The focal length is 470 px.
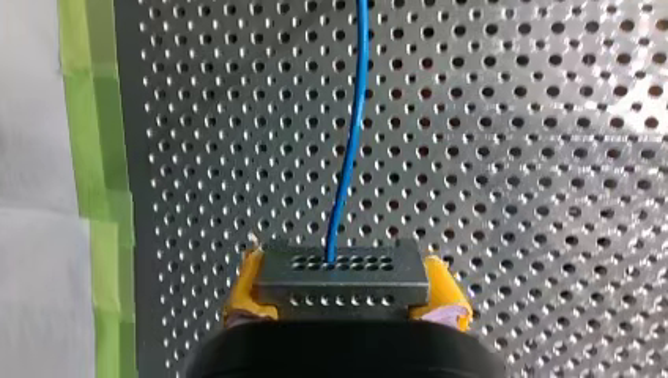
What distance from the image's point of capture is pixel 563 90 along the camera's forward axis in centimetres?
30.6

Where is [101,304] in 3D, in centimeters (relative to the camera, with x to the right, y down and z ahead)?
(-20.5, 9.0, 41.7)

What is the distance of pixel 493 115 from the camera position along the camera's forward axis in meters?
0.318

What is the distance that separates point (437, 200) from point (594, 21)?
0.486 feet

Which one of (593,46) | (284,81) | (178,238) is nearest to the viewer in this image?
(593,46)

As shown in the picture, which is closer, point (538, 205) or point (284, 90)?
point (538, 205)

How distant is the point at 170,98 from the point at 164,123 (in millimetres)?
21

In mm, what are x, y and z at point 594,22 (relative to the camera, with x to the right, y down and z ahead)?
(161, -111, 295)

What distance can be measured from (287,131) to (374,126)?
0.211 feet

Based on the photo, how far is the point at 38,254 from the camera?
0.423 metres

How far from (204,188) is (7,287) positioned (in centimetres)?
23.4

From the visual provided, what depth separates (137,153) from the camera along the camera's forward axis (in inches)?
14.93

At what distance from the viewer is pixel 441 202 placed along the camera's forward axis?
336 mm

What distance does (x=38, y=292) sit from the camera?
434 mm

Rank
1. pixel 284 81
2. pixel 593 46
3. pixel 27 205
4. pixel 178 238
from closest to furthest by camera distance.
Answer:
pixel 593 46 < pixel 284 81 < pixel 178 238 < pixel 27 205

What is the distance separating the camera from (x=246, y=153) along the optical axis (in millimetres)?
360

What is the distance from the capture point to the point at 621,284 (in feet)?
1.058

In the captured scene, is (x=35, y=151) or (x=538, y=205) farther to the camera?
(x=35, y=151)

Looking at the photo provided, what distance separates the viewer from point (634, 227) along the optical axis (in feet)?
1.028

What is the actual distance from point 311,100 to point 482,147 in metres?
0.125

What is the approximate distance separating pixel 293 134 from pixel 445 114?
0.109 m

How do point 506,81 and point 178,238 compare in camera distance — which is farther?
point 178,238

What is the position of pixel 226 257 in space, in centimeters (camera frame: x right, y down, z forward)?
(-8.8, 4.4, 38.2)
